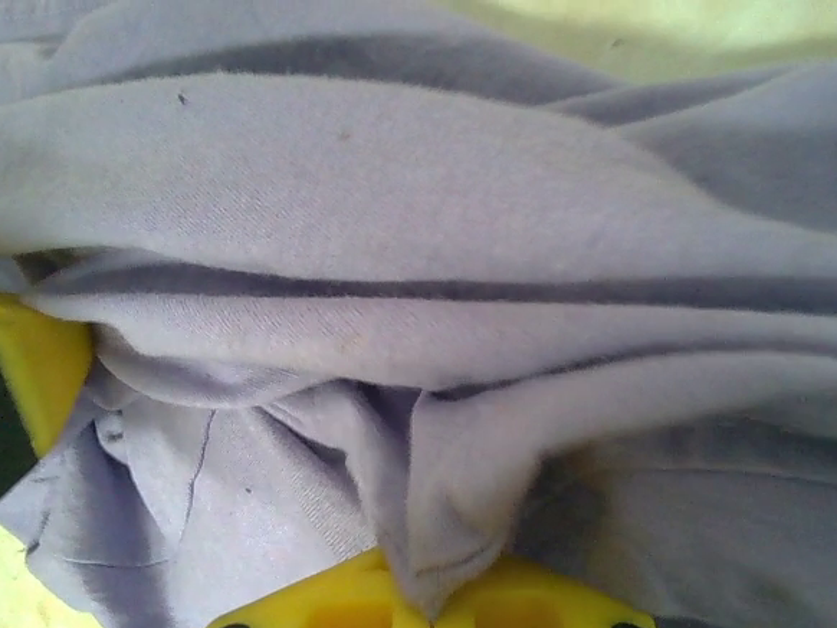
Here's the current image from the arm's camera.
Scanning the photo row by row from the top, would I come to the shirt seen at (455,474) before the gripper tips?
Yes
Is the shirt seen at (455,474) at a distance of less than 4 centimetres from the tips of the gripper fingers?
Yes
